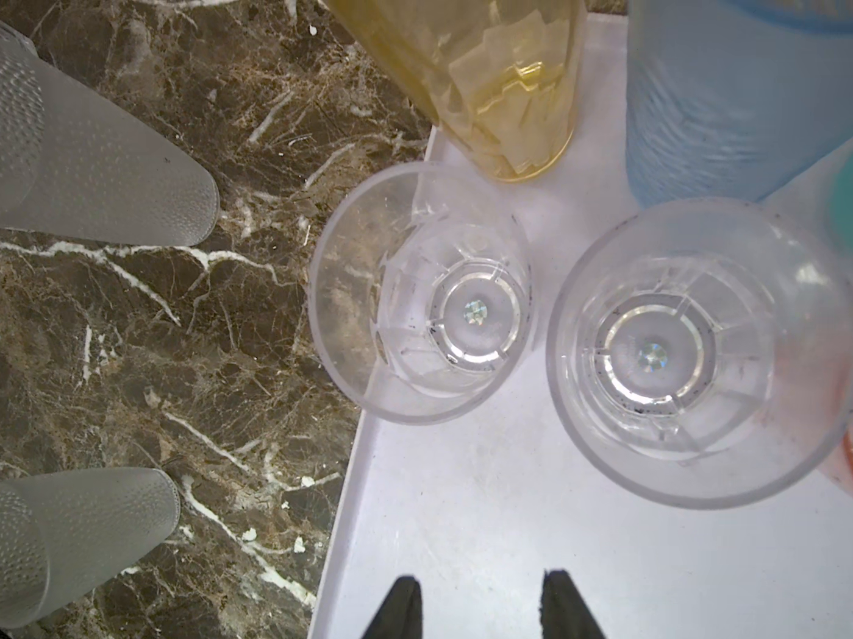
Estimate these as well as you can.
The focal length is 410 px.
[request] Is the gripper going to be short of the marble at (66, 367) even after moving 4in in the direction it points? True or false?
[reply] true
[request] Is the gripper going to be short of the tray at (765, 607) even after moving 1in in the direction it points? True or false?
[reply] true
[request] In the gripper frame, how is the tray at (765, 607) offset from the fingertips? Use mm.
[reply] 134mm to the right, 95mm down, 60mm forward
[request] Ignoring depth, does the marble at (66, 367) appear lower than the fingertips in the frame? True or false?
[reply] false
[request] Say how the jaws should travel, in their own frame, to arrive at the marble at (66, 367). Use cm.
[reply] 32.0cm to the left, 5.9cm down, 22.4cm forward
